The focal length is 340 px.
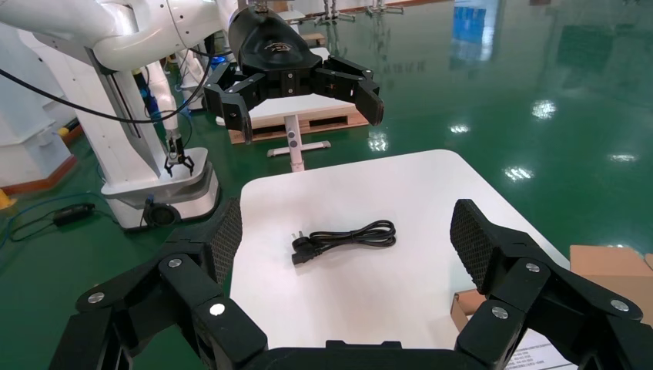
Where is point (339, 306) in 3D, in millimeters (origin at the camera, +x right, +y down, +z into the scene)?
(17, 183, 522)

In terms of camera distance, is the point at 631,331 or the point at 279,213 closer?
the point at 631,331

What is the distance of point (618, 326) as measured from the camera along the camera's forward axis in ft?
0.257

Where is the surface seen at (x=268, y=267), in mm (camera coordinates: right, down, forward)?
(-107, 140, 593)

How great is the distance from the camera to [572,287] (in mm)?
92

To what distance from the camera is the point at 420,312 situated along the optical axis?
20.02 inches

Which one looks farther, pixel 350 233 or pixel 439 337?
pixel 350 233

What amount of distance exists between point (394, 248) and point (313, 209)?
0.198 meters

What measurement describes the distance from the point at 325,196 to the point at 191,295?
0.679 meters

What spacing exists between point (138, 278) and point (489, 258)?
0.111 m

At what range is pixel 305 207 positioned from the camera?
0.734 m

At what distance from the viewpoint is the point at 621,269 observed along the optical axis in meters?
0.504

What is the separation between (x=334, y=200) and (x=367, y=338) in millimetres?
335

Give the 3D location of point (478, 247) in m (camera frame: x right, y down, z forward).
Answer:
(0.055, 0.021, 0.123)

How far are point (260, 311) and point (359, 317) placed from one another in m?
0.152

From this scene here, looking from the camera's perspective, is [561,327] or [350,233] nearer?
[561,327]

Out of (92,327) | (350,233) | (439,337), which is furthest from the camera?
(350,233)

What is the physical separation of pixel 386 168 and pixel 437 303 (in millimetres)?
409

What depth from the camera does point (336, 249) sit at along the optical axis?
2.046 feet

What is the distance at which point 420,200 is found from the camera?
0.737 meters

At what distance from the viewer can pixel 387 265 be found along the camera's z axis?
588mm

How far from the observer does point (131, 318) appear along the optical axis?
89 millimetres

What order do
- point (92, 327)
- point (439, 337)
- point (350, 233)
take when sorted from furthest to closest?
1. point (350, 233)
2. point (439, 337)
3. point (92, 327)
